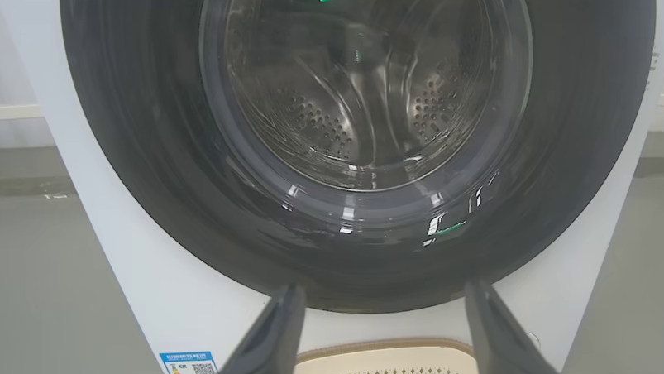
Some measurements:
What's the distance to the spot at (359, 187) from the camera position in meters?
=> 0.472
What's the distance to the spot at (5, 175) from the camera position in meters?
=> 1.274
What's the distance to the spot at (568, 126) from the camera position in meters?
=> 0.350
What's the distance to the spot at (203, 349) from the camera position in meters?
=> 0.538
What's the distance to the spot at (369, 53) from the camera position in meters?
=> 0.414
